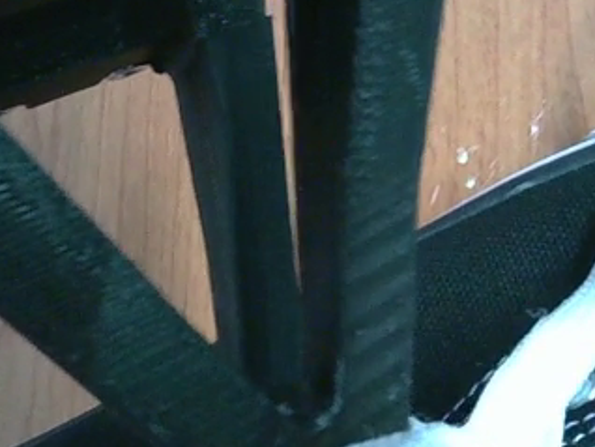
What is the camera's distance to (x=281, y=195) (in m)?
0.095

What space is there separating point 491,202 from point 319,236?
0.071 m

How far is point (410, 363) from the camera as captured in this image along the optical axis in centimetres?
7.4

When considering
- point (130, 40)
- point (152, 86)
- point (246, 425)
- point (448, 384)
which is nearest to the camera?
point (246, 425)

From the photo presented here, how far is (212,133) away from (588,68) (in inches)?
4.20

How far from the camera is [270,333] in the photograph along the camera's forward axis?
0.317 feet

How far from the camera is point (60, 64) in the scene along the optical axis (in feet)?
0.291

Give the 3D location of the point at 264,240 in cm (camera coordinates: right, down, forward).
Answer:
(-0.4, 0.2, 9.4)

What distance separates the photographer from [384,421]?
0.241 feet

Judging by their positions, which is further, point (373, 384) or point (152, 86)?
point (152, 86)

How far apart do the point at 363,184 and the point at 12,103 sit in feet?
0.162

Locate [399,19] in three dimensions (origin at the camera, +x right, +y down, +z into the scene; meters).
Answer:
(0.009, -0.018, 0.067)

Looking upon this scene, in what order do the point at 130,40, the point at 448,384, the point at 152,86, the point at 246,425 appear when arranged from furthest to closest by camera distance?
the point at 152,86
the point at 448,384
the point at 130,40
the point at 246,425

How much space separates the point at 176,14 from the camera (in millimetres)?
91

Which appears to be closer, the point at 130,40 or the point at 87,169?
the point at 130,40

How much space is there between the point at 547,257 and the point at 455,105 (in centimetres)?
5.8

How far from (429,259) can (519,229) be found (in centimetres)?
1.6

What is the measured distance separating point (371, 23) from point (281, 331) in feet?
0.148

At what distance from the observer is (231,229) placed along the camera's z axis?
9.4 centimetres

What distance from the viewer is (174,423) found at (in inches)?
2.55

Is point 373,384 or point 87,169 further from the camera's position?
point 87,169

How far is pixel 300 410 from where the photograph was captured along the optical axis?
7.4 centimetres

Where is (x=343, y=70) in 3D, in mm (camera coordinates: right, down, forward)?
(4, -14, 68)
